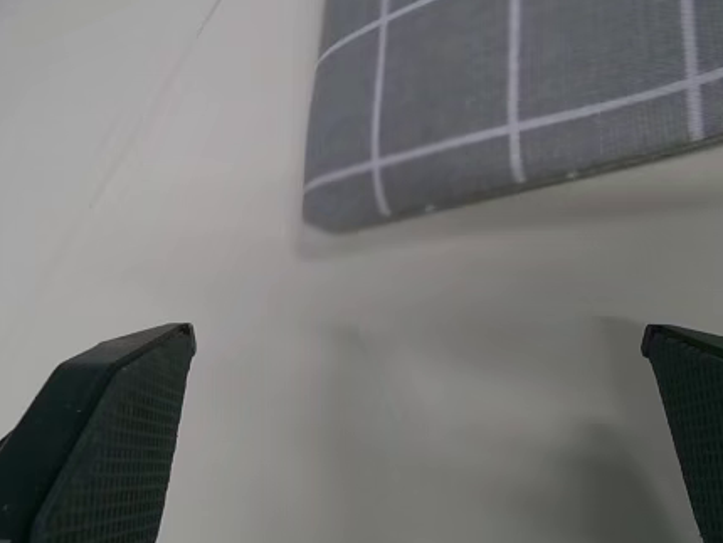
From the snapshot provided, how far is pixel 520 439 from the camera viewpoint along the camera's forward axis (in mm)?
119

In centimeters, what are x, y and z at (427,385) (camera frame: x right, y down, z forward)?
(1.3, 2.3, 13.5)

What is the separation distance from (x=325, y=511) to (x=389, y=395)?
27 millimetres

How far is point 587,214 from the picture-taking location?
0.418ft

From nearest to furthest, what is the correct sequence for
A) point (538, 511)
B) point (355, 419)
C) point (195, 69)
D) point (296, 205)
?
point (538, 511), point (355, 419), point (296, 205), point (195, 69)

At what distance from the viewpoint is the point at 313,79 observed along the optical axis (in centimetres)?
19.0

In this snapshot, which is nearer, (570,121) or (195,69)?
(570,121)

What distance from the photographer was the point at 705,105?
11.8 cm

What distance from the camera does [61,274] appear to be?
0.24m

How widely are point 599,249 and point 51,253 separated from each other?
20.7 centimetres

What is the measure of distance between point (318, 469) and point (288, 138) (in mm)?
100

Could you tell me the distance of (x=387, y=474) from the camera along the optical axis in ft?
0.43

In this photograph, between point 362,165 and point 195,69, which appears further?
point 195,69

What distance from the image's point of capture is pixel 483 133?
0.14 m

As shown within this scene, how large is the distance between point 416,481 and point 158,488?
57 mm

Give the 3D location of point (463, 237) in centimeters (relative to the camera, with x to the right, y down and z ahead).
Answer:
(2.2, -0.7, 14.5)

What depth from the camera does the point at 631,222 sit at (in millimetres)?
120

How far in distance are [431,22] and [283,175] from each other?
59 mm

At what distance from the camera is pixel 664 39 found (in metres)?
0.13

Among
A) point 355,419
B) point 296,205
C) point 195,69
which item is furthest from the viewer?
point 195,69

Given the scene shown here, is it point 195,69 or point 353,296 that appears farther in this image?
point 195,69

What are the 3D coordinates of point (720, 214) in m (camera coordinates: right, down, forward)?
(0.060, -0.010, 0.111)

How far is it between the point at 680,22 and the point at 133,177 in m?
0.18
